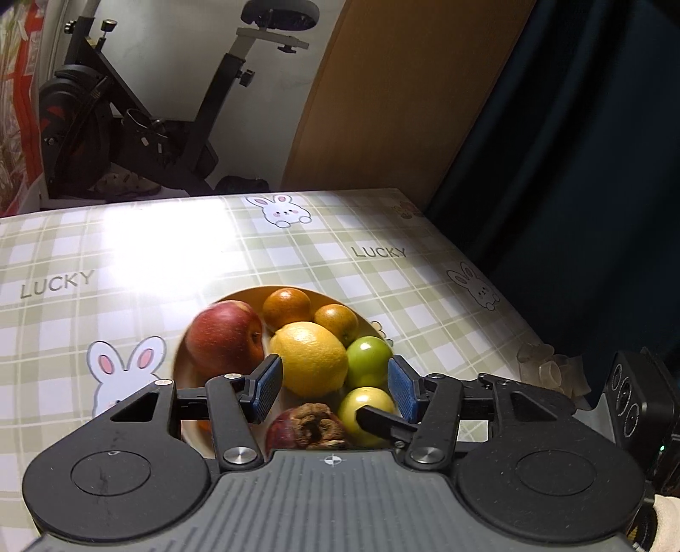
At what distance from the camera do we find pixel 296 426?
0.181 meters

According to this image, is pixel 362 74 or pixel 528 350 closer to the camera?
pixel 528 350

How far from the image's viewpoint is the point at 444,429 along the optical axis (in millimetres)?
70

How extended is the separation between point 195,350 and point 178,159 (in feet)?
2.900

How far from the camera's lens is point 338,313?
280 millimetres

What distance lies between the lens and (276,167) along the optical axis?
1.288 m

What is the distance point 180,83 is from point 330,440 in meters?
1.289

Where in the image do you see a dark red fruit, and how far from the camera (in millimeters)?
(308, 427), 182 millimeters

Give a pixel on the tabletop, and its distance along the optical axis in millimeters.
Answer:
(179, 255), 322 millimeters

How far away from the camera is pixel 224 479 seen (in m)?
0.052

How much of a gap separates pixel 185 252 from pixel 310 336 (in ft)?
0.622

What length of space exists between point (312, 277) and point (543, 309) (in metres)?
0.389

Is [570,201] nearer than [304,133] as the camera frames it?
Yes

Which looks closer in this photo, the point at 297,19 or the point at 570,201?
the point at 570,201

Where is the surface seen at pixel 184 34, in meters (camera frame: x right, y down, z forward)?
(-0.545, -0.923, 0.782)

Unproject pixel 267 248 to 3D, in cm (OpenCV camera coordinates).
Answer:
(-7.9, -4.7, 37.7)

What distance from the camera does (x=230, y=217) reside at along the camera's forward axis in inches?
15.59

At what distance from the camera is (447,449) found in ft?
0.203

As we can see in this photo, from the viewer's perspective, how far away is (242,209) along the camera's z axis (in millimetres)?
417
